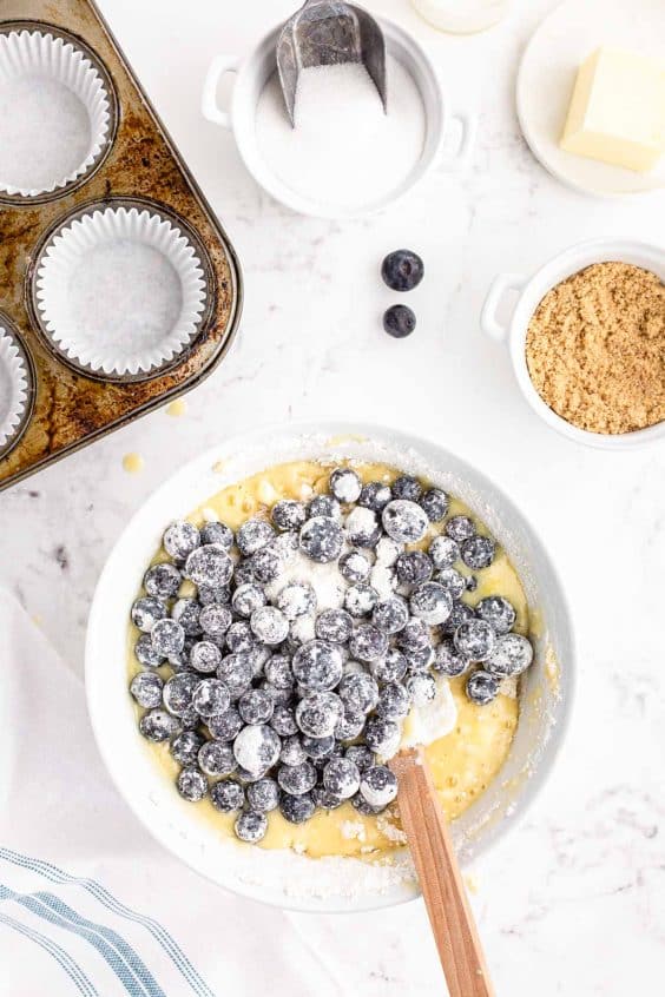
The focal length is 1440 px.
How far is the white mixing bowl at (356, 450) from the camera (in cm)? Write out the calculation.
Endpoints: (338, 421), (335, 914)
True size: about 20.0 cm
Size in the image = sqrt((338 - 335)^2 + (914 - 421)^2) = 493 px
Distance = focal length * true size / size in the image = 1440 * 20.0 / 493 = 58.4 cm
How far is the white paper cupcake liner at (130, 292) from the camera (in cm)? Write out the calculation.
Endpoints: (34, 293), (207, 293)
True size: about 7.4 cm
Size in the image = 207 - 34 = 173 px
Distance = focal length * true size / size in the image = 1440 * 7.4 / 173 = 61.6 cm
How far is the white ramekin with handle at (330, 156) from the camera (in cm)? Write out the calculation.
Endpoints: (247, 171), (424, 51)
True size: about 8.8 cm
Size in the image = sqrt((424 - 247)^2 + (171 - 51)^2) = 214 px
Distance = focal length * true size / size in the image = 1440 * 8.8 / 214 = 59.2 cm
